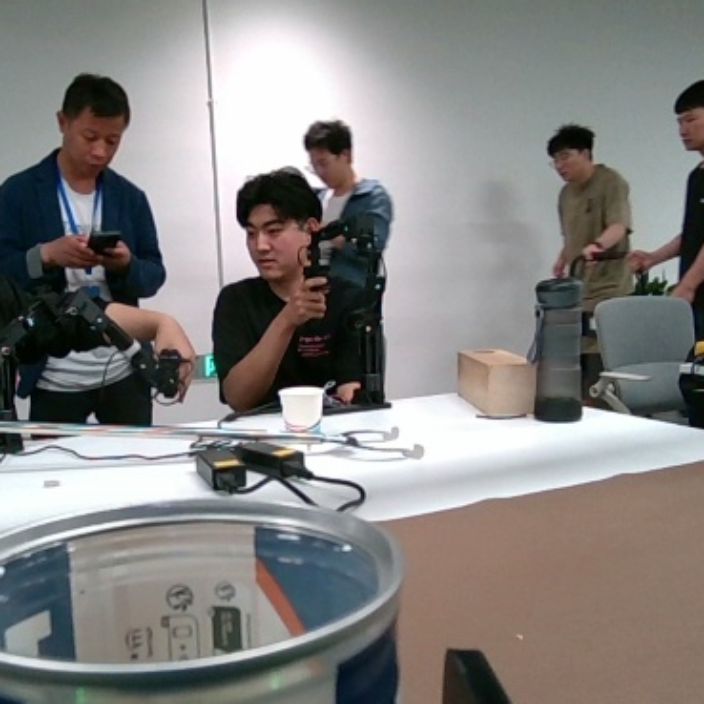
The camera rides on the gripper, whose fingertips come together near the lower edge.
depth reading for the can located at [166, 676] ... 0.10 m
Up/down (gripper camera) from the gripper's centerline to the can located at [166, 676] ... up
